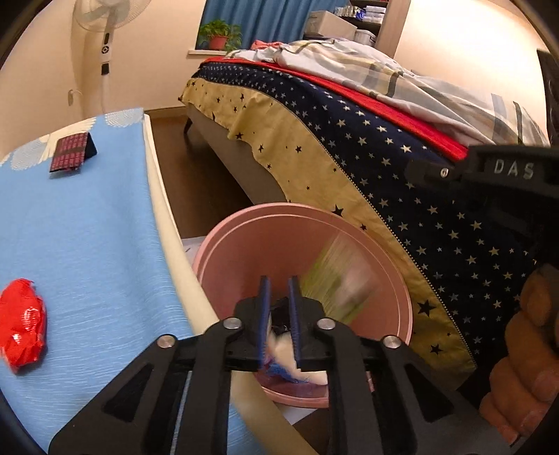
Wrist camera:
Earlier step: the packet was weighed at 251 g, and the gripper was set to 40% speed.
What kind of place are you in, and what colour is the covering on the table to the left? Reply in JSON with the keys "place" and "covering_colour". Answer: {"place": "indoor room", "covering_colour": "blue"}
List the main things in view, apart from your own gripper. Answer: Pink tub, table, red packet, star-patterned cloth, plaid cloth, fan, potted plant
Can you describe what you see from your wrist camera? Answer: Your black gripper is reaching over a round pink tub with some items inside it. To the left is a table with a light blue covering and a shiny red packet on it, and to the right is a surface draped with a dark, star-patterned cloth. A fan and a potted plant are visible in the background.
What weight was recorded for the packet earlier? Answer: 251 g
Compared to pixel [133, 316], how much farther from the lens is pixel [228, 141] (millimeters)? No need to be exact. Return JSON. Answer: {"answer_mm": 470}
